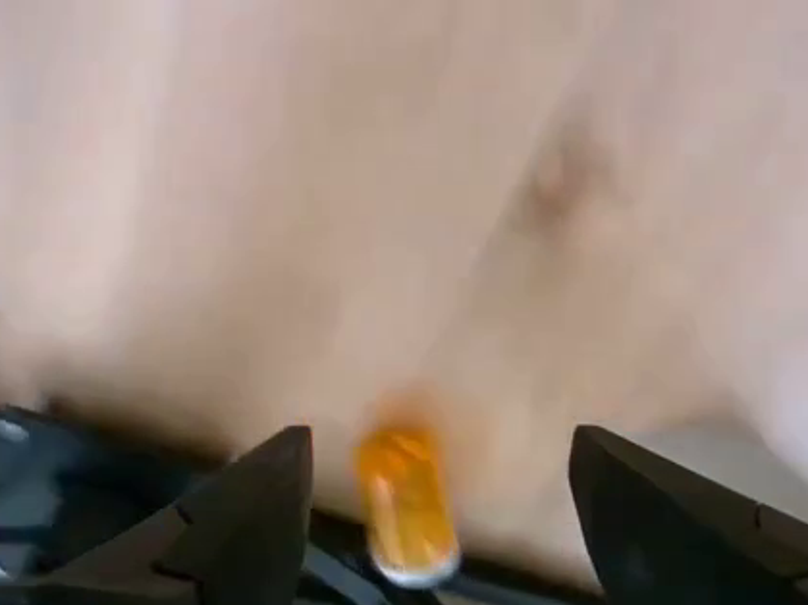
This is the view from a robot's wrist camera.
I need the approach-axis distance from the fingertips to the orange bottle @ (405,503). 14.3 centimeters
